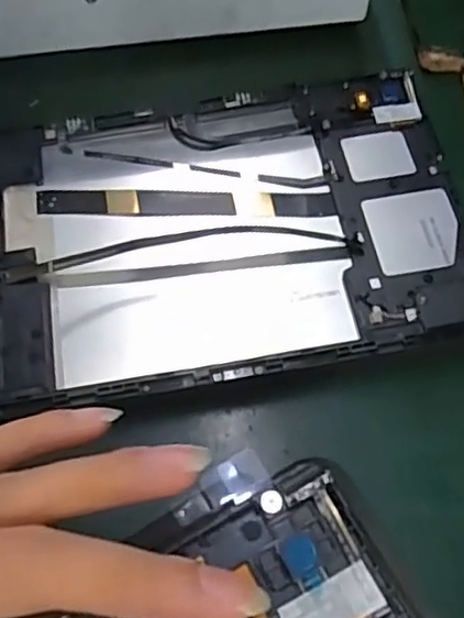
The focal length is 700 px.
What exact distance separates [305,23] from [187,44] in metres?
0.069

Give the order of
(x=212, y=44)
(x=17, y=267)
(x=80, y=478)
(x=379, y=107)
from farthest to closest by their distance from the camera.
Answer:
(x=212, y=44) > (x=379, y=107) > (x=17, y=267) > (x=80, y=478)

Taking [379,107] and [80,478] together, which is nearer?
[80,478]

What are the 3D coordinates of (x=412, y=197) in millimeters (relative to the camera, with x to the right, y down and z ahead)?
(86, -54, 336)

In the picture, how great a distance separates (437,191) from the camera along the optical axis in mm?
336

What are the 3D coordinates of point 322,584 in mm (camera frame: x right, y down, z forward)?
(20, 61, 163)

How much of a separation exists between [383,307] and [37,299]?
15.2 centimetres

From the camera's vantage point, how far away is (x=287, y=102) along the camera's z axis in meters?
0.357

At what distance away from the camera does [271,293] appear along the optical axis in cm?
34.2

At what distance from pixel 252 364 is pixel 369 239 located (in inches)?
3.24

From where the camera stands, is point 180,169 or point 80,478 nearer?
point 80,478

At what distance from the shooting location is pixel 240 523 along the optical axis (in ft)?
0.557

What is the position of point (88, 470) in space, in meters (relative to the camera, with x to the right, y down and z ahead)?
(-0.033, 0.037, 0.165)

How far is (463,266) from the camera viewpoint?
0.320 meters

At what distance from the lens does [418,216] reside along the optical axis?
13.00 inches

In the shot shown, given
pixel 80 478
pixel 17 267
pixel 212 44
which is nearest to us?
pixel 80 478

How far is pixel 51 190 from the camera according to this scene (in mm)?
337

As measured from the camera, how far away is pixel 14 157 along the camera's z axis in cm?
34.1

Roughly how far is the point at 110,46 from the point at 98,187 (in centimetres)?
11.0

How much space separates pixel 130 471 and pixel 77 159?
219 mm

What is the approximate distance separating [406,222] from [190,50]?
17.0 cm

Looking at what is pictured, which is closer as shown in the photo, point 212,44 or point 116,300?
point 116,300

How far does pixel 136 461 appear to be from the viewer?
16.6 cm
